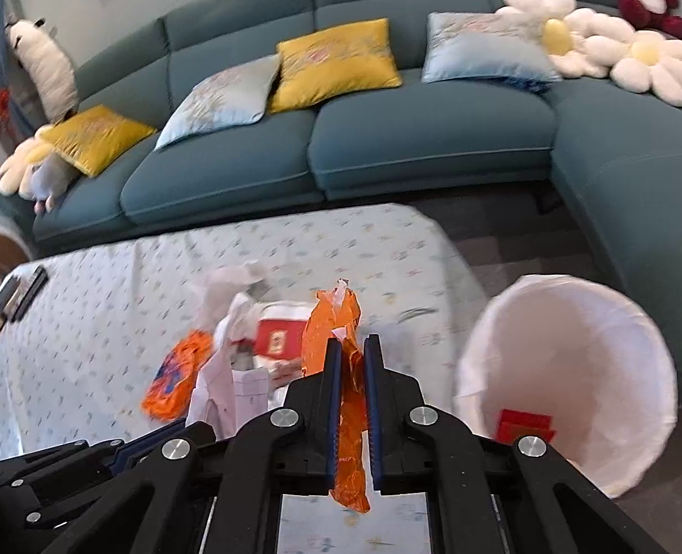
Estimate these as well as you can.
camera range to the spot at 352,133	87 centimeters
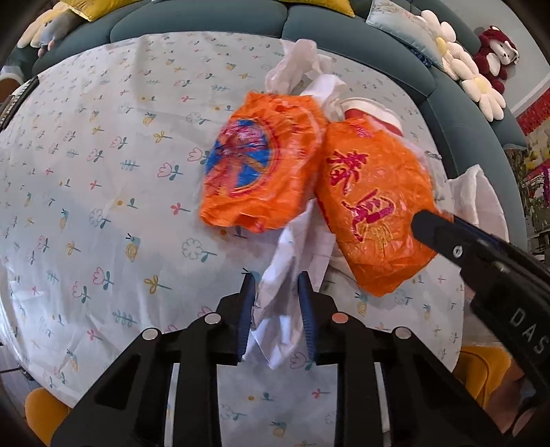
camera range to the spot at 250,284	11 centimeters
